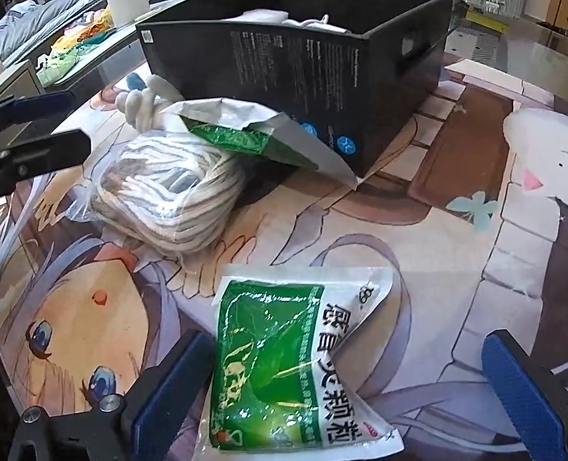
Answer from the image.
| the green sachet @ (x=290, y=367) distance from viewpoint | 98 millimeters |
| the printed mat @ (x=502, y=247) depth | 122 millimeters |
| pixel (x=127, y=342) depth from viewpoint | 127 millimeters |
| distance camera to pixel (x=185, y=400) | 89 millimeters |
| direct distance the green sachet @ (x=290, y=367)–the printed mat @ (x=502, y=247) | 105 millimeters |
